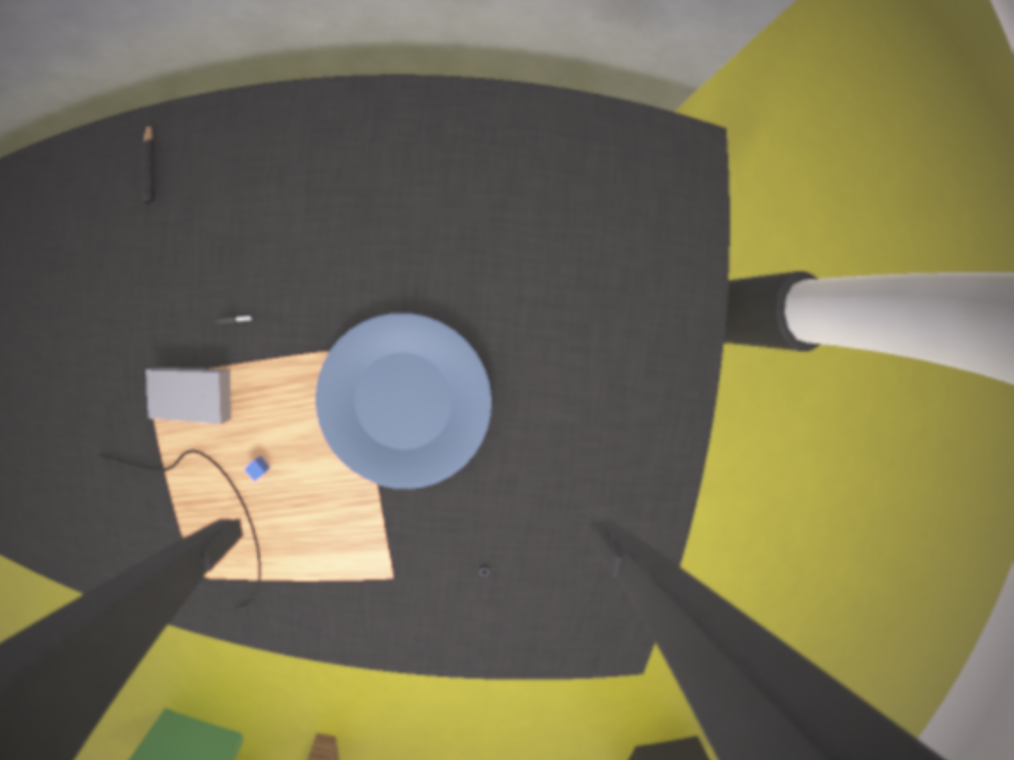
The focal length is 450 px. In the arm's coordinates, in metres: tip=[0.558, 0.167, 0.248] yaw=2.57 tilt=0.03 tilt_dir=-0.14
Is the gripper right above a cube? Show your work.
Cube: at (257, 468)
Where the gripper would land: (444, 389)
Error right in the picture ≈ -0.187 m
Error up in the picture ≈ -0.076 m
Picture right, in the arm's axes = (cos(yaw), sin(yaw)) = (cos(2.57), sin(2.57)) = (-0.841, 0.541)
Picture up, in the arm's axes = (-sin(yaw), cos(yaw)) = (-0.541, -0.841)
Move = error right * picture right + error up * picture up = -0.187 * (-0.841, 0.541) + (-0.076) * (-0.541, -0.841) = (0.198, -0.037) m
Target = tip + move = (0.558, 0.167) + (0.198, -0.037) = (0.756, 0.130) m
Distance to move = sqrt(0.198^2 + (-0.037)^2) = 0.201 m
Lined up (within 0.02 m)? 0.201 >= 0.02, so no
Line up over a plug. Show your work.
Plug: at (231, 319)
Where the gripper would land: (444, 389)
Error right in the picture ≈ -0.210 m
Error up in the picture ≈ 0.073 m
Picture right, in the arm's axes = (cos(yaw), sin(yaw)) = (cos(2.57), sin(2.57)) = (-0.841, 0.541)
Picture up, in the arm's axes = (-sin(yaw), cos(yaw)) = (-0.541, -0.841)
Move = error right * picture right + error up * picture up = -0.210 * (-0.841, 0.541) + 0.073 * (-0.541, -0.841) = (0.137, -0.175) m
Target = tip + move = (0.558, 0.167) + (0.137, -0.175) = (0.695, -0.008) m
Distance to move = sqrt(0.137^2 + (-0.175)^2) = 0.222 m
Lined up already (within 0.02 m)? 0.222 >= 0.02, so no
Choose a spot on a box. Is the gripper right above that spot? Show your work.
Box: at (189, 394)
Where the gripper would land: (444, 389)
Error right in the picture ≈ -0.255 m
Error up in the picture ≈ 0.000 m
Picture right, in the arm's axes = (cos(yaw), sin(yaw)) = (cos(2.57), sin(2.57)) = (-0.841, 0.541)
Picture up, in the arm's axes = (-sin(yaw), cos(yaw)) = (-0.541, -0.841)
Move = error right * picture right + error up * picture up = -0.255 * (-0.841, 0.541) + 0.000 * (-0.541, -0.841) = (0.214, -0.138) m
Target = tip + move = (0.558, 0.167) + (0.214, -0.138) = (0.772, 0.029) m
Distance to move = sqrt(0.214^2 + (-0.138)^2) = 0.255 m
Lined up (within 0.02 m)? 0.255 >= 0.02, so no
